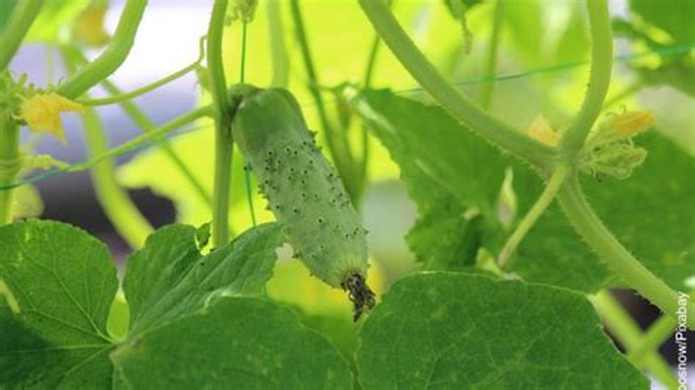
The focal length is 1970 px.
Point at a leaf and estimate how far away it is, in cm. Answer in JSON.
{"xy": [194, 273], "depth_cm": 79.0}
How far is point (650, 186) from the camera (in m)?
1.076
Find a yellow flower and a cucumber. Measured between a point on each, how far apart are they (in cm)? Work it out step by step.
Yellow flower: pixel (49, 112), depth ~ 84.8 cm
Cucumber: pixel (302, 191), depth ~ 85.4 cm
Offset across the image ~ 11.4 cm
Depth offset = 85.4 - 84.8 = 0.6 cm
Total distance = sqrt(offset across the image**2 + depth offset**2) = sqrt(11.4**2 + 0.6**2) = 11.4 cm
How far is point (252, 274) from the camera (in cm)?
76.3
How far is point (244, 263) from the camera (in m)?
0.772
